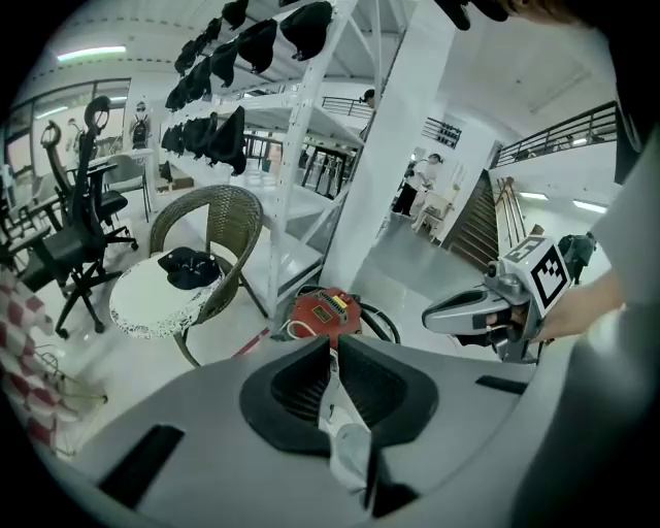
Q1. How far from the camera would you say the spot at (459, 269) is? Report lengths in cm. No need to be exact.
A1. 212 cm

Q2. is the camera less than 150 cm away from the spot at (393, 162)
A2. Yes

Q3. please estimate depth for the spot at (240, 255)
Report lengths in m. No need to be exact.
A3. 0.56 m

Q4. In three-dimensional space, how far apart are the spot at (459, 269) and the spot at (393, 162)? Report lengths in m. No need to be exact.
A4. 2.39 m

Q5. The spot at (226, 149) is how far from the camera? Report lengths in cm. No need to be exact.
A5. 44 cm

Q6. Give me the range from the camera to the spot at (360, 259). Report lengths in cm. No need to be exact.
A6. 103 cm

